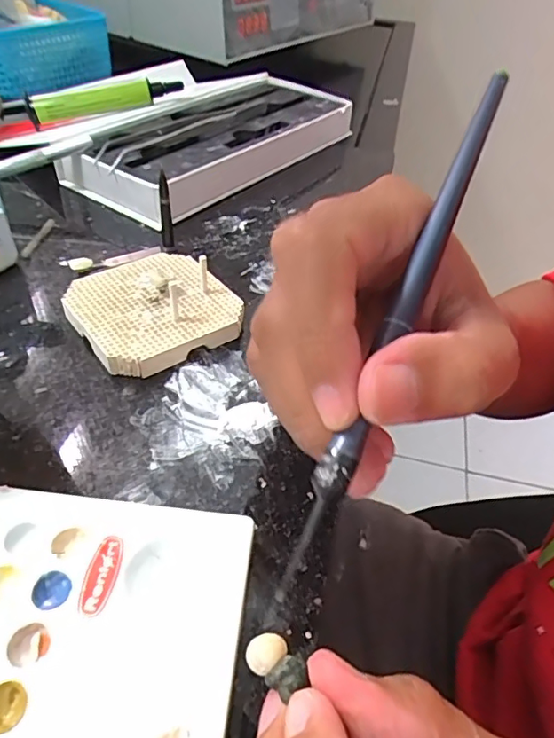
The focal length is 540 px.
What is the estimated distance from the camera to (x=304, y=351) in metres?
0.128

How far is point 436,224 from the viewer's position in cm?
14.5

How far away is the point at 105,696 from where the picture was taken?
4.97 inches

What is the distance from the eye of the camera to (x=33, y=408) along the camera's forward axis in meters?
0.202

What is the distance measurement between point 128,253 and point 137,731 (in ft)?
0.727

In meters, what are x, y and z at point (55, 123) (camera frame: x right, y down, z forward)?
(-0.152, -0.168, 0.368)

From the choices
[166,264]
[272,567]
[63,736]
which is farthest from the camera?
[166,264]

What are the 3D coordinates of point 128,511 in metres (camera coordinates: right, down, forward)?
(-0.045, 0.043, 0.162)

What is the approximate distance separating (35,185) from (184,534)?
0.261 m

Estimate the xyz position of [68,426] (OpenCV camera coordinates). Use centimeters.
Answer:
(-7.6, 2.1, 19.7)

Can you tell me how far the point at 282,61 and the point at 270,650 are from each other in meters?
0.635

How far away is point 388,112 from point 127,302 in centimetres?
42.6

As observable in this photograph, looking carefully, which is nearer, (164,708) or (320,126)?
(164,708)

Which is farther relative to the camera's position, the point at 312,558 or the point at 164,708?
the point at 312,558

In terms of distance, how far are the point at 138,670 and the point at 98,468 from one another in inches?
2.84

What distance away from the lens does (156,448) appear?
19.3 cm

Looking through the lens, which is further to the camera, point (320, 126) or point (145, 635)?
point (320, 126)

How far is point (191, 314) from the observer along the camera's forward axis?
0.234 m

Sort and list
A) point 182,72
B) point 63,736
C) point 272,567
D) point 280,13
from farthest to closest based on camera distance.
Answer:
point 280,13, point 182,72, point 272,567, point 63,736

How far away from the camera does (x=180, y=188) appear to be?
304 millimetres

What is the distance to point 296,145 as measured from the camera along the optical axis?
1.234 ft

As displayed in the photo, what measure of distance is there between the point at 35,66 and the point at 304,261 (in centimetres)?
46.3

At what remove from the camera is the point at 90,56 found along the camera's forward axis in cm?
50.3
